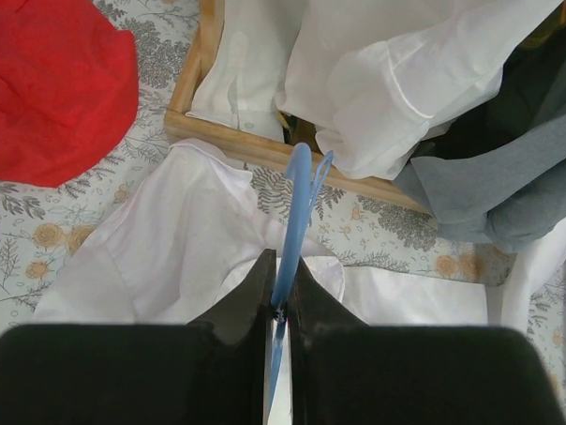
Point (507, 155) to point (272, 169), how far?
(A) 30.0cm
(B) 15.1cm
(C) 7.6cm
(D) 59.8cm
A
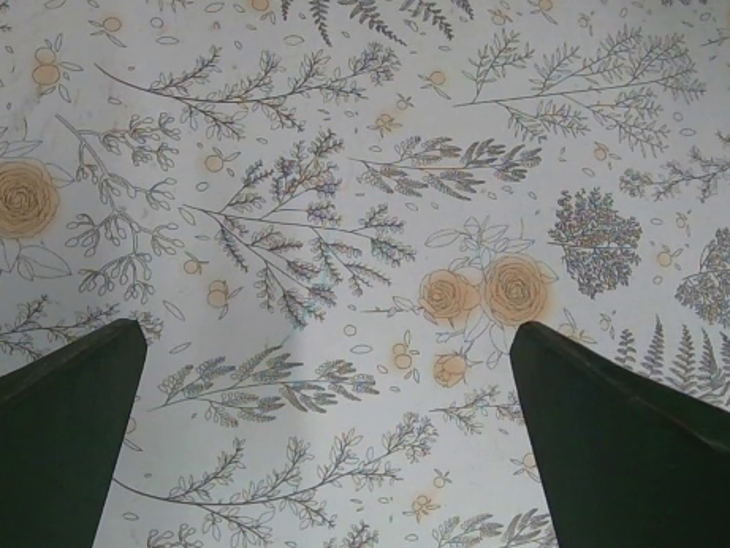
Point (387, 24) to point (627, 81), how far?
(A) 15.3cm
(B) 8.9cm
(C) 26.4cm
A
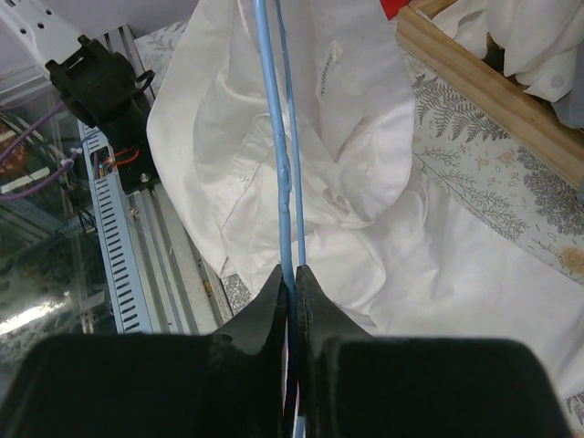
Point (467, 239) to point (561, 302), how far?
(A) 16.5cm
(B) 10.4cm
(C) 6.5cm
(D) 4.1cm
B
